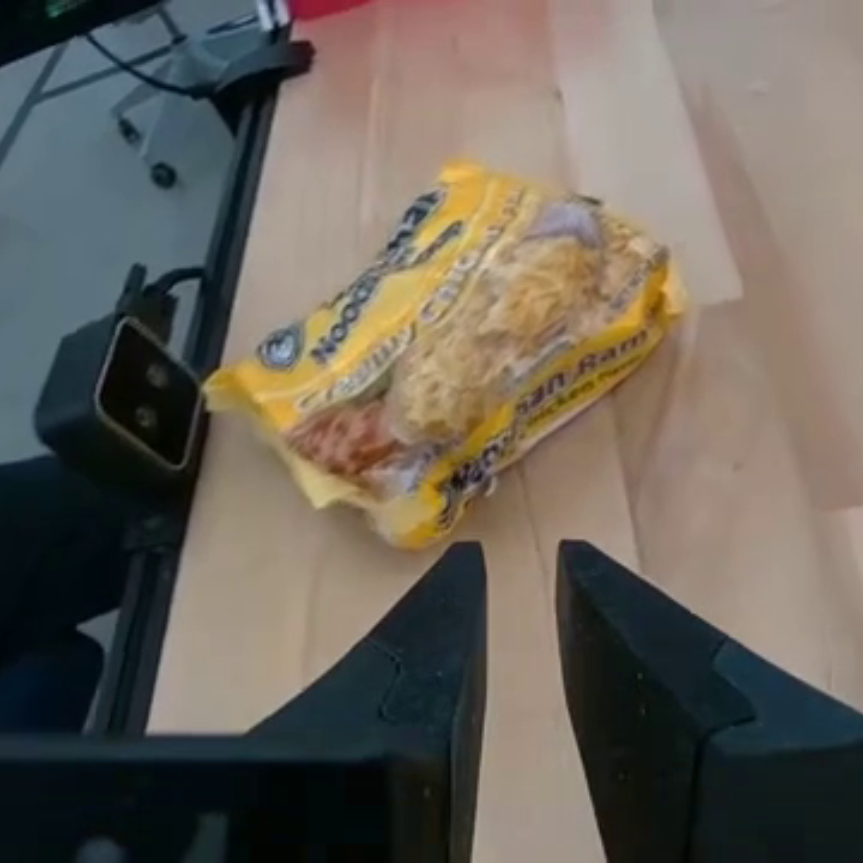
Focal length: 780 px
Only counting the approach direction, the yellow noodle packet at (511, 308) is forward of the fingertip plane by 12 centimetres.
